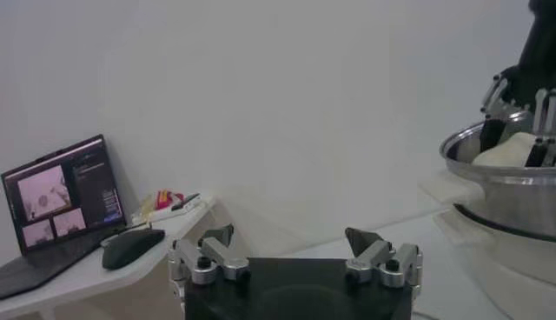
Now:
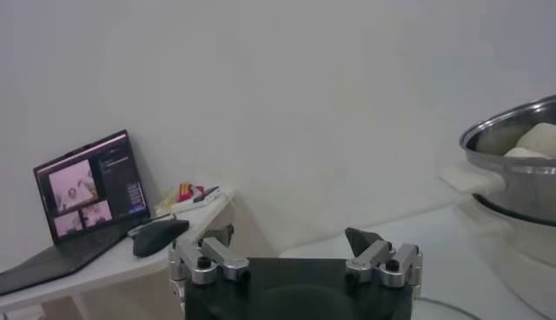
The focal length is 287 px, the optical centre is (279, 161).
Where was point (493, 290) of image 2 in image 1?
[474, 301]
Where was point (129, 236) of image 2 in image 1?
[101, 246]
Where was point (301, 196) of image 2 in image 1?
[284, 204]
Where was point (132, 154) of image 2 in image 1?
[108, 160]
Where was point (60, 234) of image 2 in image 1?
[29, 244]
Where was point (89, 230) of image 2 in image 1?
[60, 239]
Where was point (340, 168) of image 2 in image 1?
[323, 176]
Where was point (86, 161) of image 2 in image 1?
[59, 167]
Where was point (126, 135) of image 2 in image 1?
[102, 140]
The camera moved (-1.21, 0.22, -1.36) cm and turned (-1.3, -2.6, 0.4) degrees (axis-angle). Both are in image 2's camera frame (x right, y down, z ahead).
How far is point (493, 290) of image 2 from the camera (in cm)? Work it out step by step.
In image 1: (474, 301)
Lens distortion: small
With the camera's turn undone = (474, 301) rotated by (1.3, 2.6, -0.4) degrees = (492, 296)
Parallax in y = 296 - 290 = 6 px, too small to triangulate
Depth by eye ≈ 41.3 cm
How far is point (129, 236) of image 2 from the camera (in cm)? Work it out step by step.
In image 1: (101, 246)
Lens distortion: small
With the camera's turn undone = (101, 246) rotated by (1.3, 2.6, -0.4) degrees = (120, 238)
Parallax in x = 120 - 129 = -9 px, too small to triangulate
Depth by eye ≈ 65.7 cm
